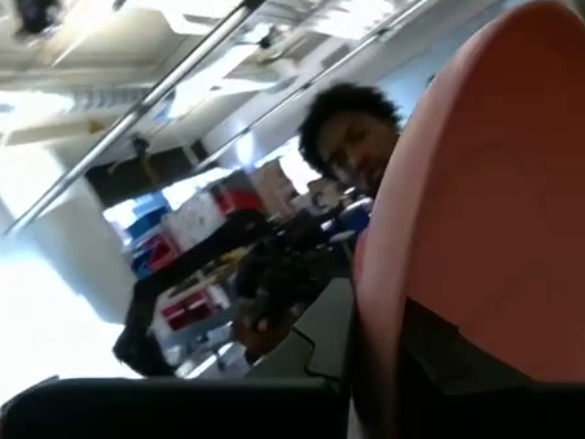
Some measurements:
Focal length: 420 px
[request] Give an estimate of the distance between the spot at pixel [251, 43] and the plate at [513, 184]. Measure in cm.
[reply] About 304.8 cm
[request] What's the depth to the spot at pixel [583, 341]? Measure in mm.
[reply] About 173 mm
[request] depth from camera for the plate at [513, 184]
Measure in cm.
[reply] About 15.6 cm
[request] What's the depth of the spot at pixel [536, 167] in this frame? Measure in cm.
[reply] About 16.3 cm
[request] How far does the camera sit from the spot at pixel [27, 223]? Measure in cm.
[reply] About 289.4 cm
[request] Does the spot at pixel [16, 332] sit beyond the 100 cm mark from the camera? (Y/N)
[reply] Y
